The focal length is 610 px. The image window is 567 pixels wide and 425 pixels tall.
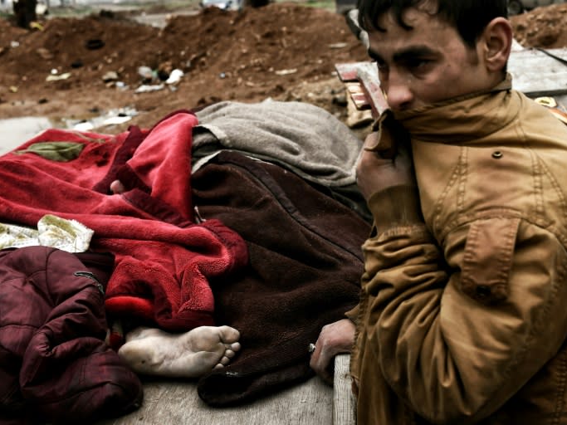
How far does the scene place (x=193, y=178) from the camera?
3125mm

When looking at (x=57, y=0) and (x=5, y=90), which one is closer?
(x=5, y=90)

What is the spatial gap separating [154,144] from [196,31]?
6652 mm

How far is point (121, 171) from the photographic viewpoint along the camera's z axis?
122 inches

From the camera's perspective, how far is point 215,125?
3.33 m

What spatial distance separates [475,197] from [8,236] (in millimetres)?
2243

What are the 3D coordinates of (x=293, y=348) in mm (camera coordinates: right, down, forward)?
(36, 494, 2213)

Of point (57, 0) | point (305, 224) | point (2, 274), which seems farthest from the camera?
point (57, 0)

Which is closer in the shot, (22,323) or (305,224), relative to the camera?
(22,323)

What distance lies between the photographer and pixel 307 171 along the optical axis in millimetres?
3215

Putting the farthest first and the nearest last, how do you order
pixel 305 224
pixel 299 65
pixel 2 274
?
pixel 299 65
pixel 305 224
pixel 2 274

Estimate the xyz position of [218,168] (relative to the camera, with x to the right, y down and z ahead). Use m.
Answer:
(-0.33, -0.22, 3.08)

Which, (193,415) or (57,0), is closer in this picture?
(193,415)

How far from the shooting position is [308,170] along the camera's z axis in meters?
3.21

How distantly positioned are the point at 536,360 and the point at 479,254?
254mm

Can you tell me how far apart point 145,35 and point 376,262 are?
9.13 meters

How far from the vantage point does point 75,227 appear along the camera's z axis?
2680 millimetres

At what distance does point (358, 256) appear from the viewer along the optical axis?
104 inches

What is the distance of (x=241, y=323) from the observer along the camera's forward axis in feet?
7.65

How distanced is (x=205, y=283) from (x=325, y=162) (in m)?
1.23

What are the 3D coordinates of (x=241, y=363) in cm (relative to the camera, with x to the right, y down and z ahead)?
(-15, 54, 217)

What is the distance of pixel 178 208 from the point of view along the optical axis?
2.92m

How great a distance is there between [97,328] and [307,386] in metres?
0.77
